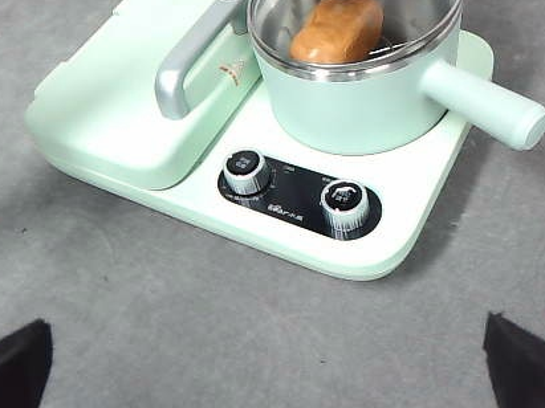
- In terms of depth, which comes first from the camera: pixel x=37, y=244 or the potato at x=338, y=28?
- That would be the potato at x=338, y=28.
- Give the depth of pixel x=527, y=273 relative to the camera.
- It's about 44.0 cm away.
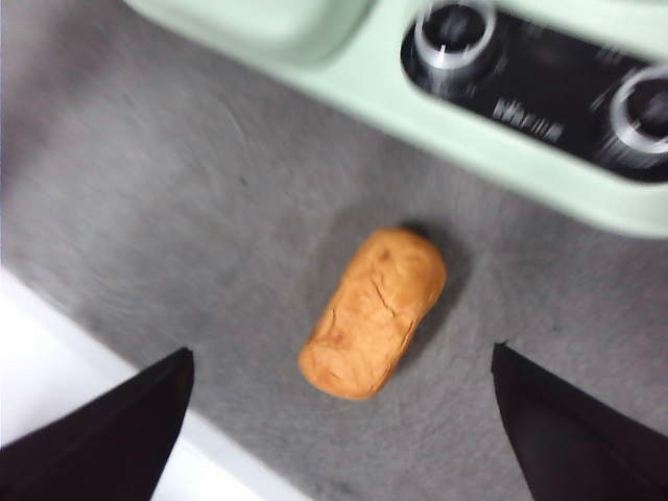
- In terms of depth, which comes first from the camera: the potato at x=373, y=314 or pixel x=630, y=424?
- That would be pixel x=630, y=424.
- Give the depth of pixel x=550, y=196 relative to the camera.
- It's about 20.3 cm away.
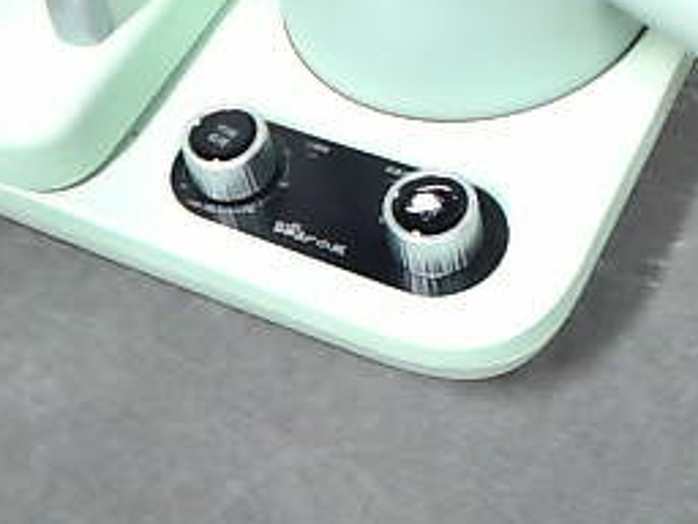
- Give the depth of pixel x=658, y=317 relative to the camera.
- It's about 47.0 cm away.
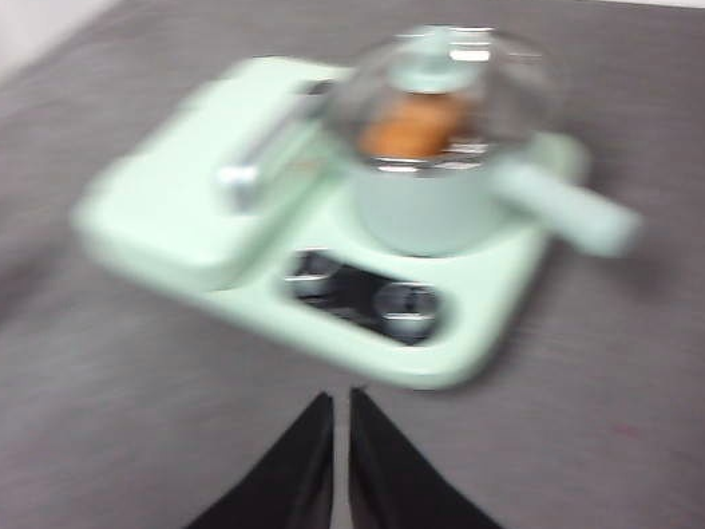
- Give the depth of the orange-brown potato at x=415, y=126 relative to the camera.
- It's about 41.9 cm away.
